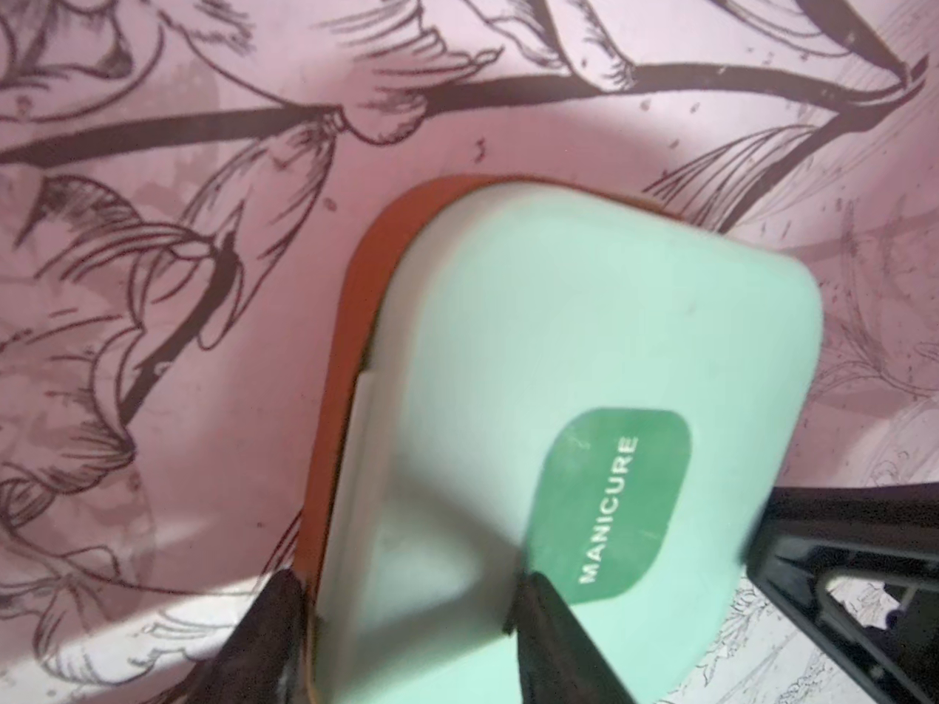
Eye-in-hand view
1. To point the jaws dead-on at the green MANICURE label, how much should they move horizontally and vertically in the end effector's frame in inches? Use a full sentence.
The gripper is lined up with the green MANICURE label once it moves 1.5 inches to the right and 0.9 inches up.
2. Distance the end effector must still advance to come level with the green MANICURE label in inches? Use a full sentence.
The approach-axis offset between the TCP and the green MANICURE label is 0.4 inches.
